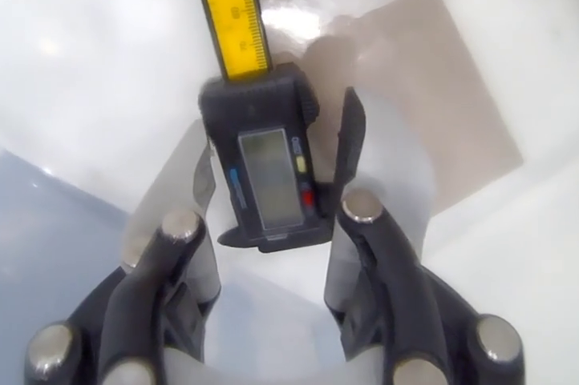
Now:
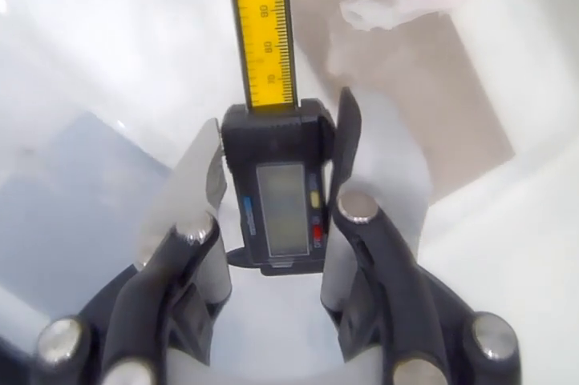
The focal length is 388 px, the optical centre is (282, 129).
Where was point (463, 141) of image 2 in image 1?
[461, 146]
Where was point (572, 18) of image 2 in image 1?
out of view
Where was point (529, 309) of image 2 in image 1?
[544, 318]
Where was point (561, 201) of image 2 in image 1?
out of view
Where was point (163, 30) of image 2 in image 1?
[78, 38]
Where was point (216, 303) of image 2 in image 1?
on the gripper
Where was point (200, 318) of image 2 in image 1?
on the gripper
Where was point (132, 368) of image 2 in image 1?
on the gripper
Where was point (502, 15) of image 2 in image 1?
out of view
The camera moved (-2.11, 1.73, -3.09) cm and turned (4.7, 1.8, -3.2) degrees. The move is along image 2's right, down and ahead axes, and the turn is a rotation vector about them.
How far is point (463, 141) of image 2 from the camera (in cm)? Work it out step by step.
Same point in image 1: (461, 146)
Lens distortion: small
Corrected for the turn = (461, 146) rotated by (-4.7, -1.8, 3.2) degrees = (446, 187)
Disparity in y = 187 − 141 = 46 px
Pixels from centre = 187 − 129 = 58 px
Depth = (focal length × move down − pixels from centre × move ahead) / disparity = (388 × 1.73 − 58 × (-3.09)) / 46 = (671.24 − (-179.22)) / 46 = 850.46 / 46 = 18.5 cm
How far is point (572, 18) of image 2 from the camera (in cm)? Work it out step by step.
Same point in image 1: out of view, so can't triangulate
Depth ≈ 16.1 cm
